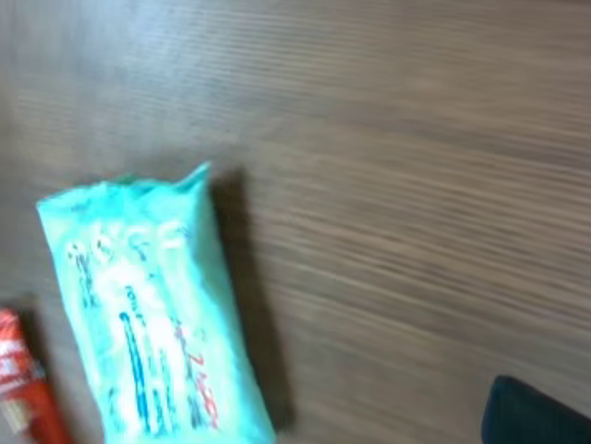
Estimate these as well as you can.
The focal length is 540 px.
The direct distance between the surface at column 7, row 86 and the surface at column 68, row 241 works out to 8.7 centimeters.
Checking the surface at column 50, row 424 against the surface at column 371, row 9, the farther from the camera turns out to be the surface at column 50, row 424.
Of the surface at column 68, row 241 and the surface at column 70, row 381, the shallower in depth is the surface at column 68, row 241.
The camera sees the surface at column 467, row 32 at a depth of 18.8 centimeters.
